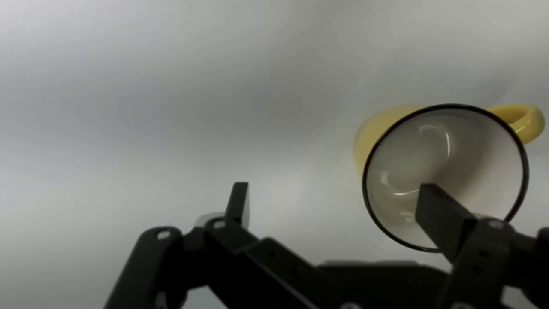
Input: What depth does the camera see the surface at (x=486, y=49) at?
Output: 26 cm.
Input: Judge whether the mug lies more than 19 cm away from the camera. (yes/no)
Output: Yes.
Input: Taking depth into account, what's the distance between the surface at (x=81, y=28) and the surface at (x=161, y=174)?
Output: 15 cm.
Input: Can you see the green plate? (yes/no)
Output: No.
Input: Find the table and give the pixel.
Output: (x=171, y=141)
